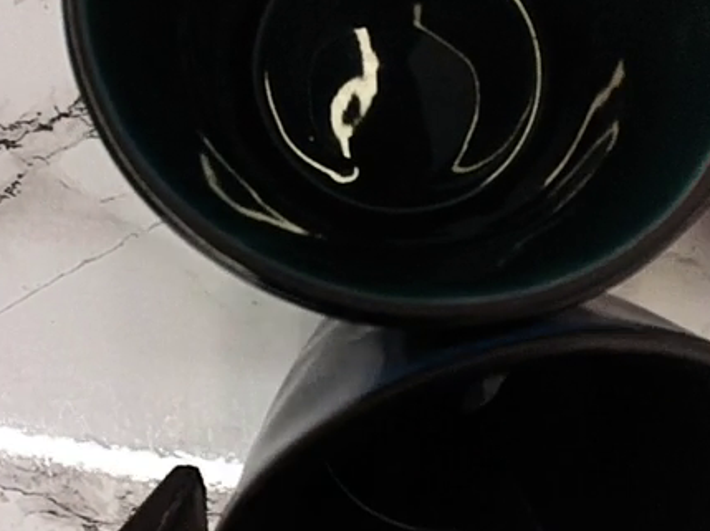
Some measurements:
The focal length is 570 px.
1. how far from the dark mug located at <426, 65> are the gripper tips right now
I need it in millimeters. Roughly is fine. Answer in JSON.
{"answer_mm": 97}
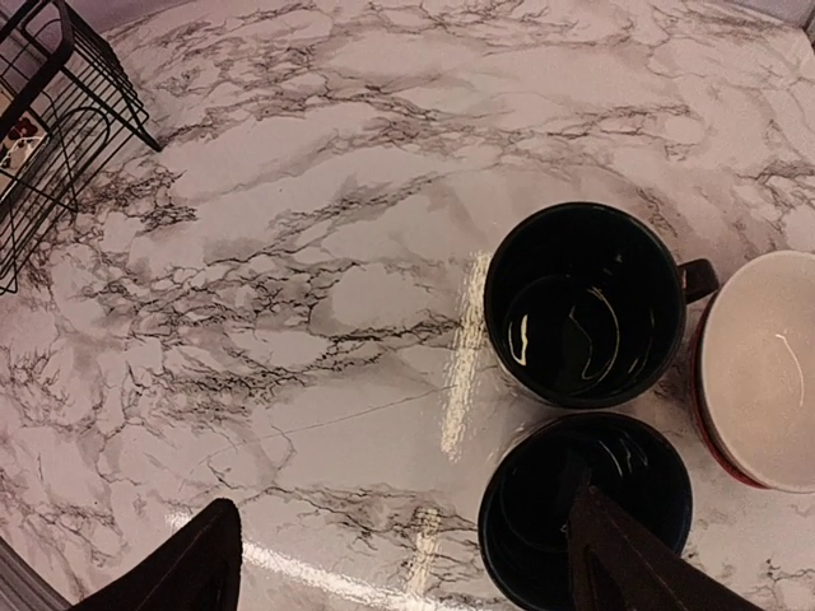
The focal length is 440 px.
2. how far from the dark mug located at <587, 293> are the gripper tips right now
I need it in millimeters. Roughly is fine. Answer in JSON.
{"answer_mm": 194}
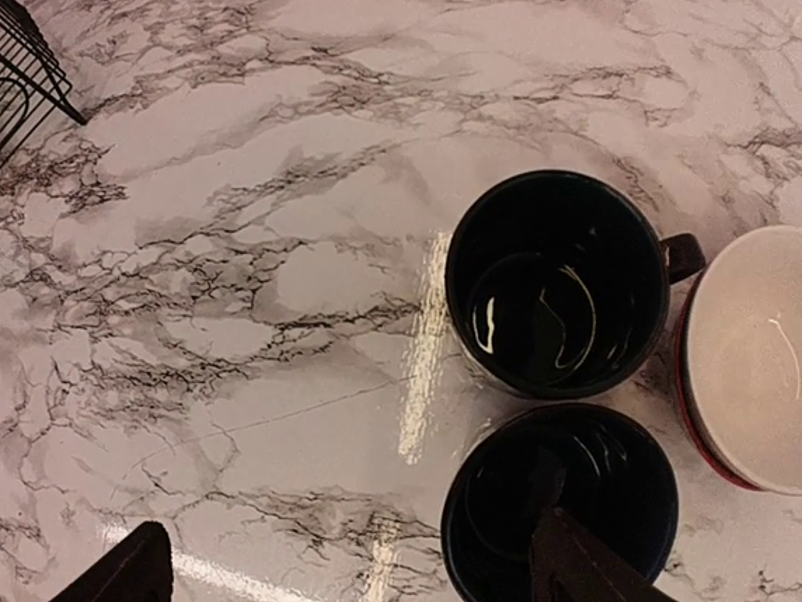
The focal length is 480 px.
3. how far from the dark mug located at <561, 274> are the gripper tips right now
I need it in millimeters. Roughly is fine. Answer in JSON.
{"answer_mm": 197}
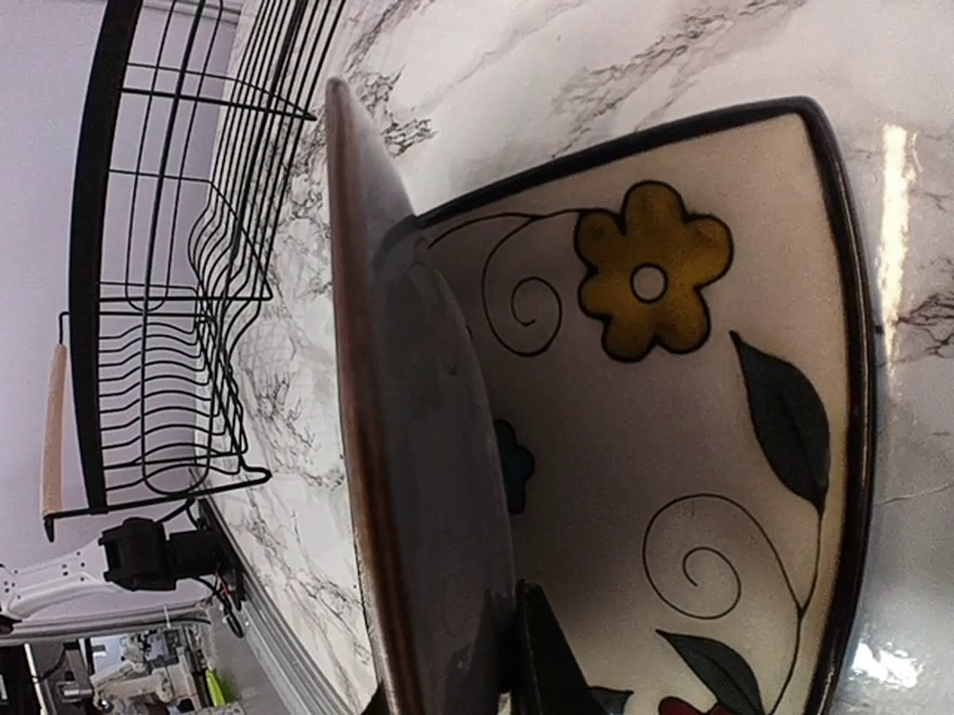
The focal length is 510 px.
4. how far from the plate located at <658, 286> are the gripper tips right now
I need it in millimeters. Roughly is fine. Answer in JSON.
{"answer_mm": 90}
